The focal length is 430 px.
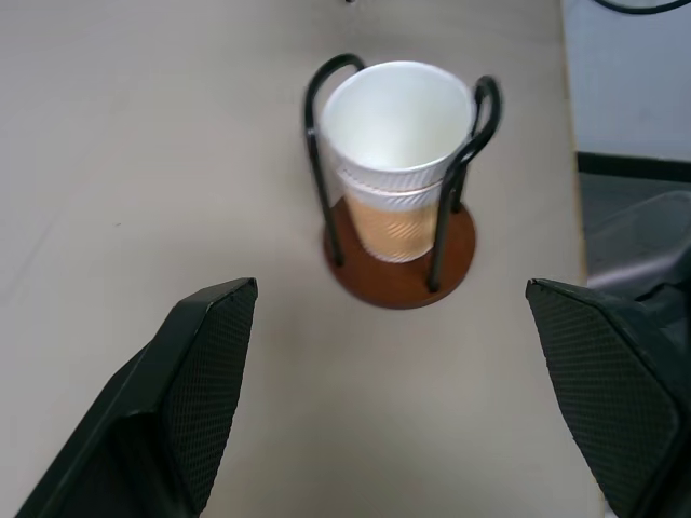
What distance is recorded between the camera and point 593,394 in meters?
0.076

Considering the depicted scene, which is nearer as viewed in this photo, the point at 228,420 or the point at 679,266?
the point at 228,420

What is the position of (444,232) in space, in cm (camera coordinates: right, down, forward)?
(5.3, -1.5, 22.7)

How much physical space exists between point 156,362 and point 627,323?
77 millimetres

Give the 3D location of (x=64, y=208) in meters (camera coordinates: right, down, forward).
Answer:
(-0.236, -0.044, 0.353)

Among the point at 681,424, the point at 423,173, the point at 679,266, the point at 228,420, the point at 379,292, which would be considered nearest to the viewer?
the point at 681,424

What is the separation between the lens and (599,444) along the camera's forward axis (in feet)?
0.244

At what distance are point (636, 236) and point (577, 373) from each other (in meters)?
0.416

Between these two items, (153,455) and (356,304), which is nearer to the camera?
(153,455)

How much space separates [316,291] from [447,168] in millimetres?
134

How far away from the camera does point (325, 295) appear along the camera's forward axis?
0.287 metres

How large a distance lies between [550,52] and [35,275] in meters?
0.462

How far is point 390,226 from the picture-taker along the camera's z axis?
23.3 cm

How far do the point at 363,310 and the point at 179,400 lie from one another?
22.0cm

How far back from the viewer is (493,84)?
197 millimetres

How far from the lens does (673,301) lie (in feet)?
1.281

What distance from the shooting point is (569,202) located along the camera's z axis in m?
0.298

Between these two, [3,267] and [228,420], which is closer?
[228,420]

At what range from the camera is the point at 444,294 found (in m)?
0.274

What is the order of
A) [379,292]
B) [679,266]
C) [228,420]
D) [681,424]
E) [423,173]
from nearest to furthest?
[681,424], [228,420], [423,173], [379,292], [679,266]

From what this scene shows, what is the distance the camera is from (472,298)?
0.903ft

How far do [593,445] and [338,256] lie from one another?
0.213 metres

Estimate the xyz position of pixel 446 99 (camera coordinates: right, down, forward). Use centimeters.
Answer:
(5.1, -8.1, 21.4)
